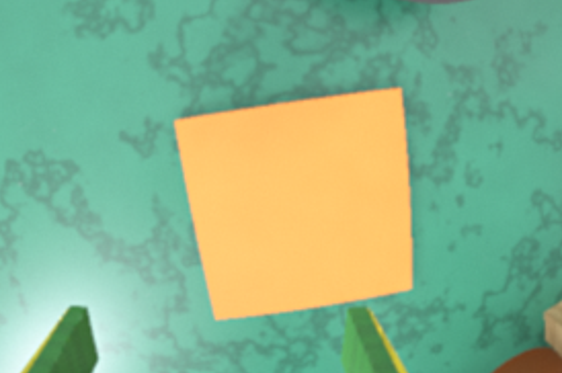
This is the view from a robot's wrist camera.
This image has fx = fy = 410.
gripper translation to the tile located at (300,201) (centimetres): 3.7 right, 2.8 up and 6.8 forward
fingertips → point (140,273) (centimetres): 8.9
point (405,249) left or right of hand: right
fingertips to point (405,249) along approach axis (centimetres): 6.6
